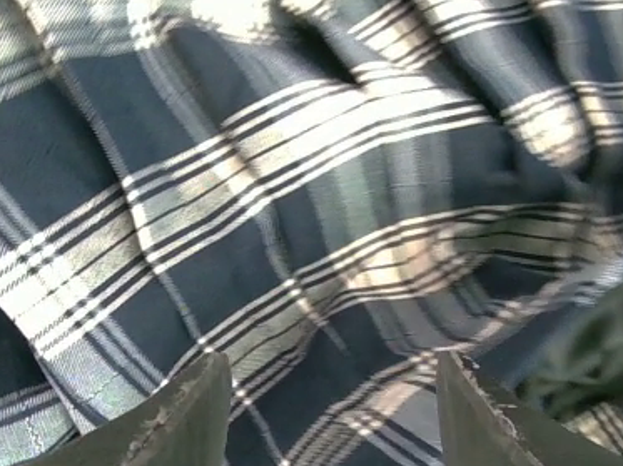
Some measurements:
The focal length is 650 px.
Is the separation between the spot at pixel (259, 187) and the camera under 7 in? no
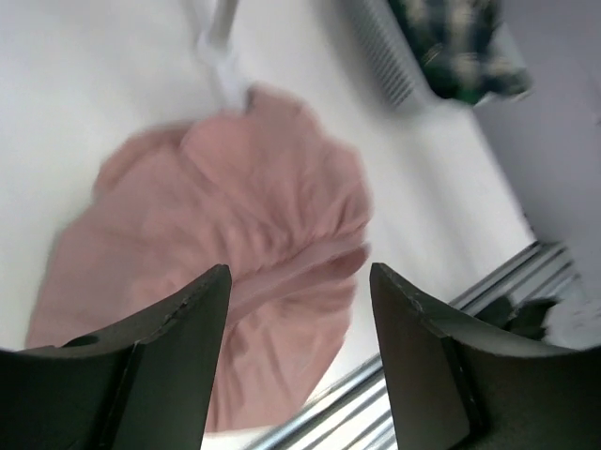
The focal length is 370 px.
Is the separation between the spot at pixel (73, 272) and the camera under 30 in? yes
